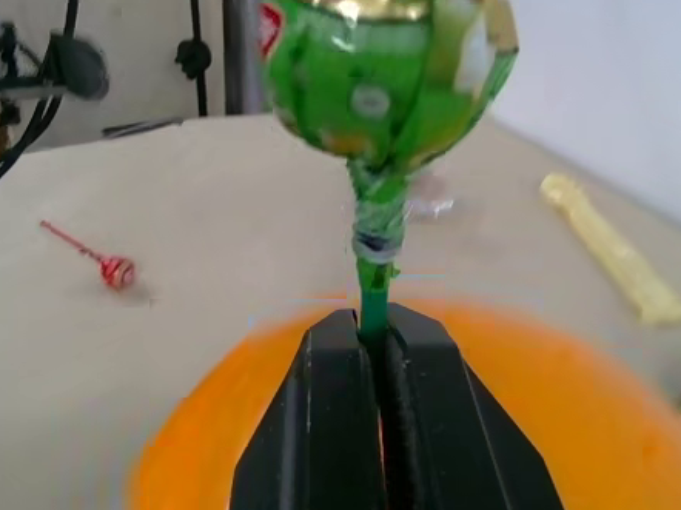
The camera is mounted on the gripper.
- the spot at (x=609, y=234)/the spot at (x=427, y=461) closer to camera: the spot at (x=427, y=461)
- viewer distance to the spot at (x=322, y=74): 8.0cm
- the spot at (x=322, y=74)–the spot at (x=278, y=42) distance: 0.9cm
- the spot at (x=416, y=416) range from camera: 6.6cm
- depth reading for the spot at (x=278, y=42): 8.3cm
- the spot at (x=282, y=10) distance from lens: 8.4cm
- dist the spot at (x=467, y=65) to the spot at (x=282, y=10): 2.6cm
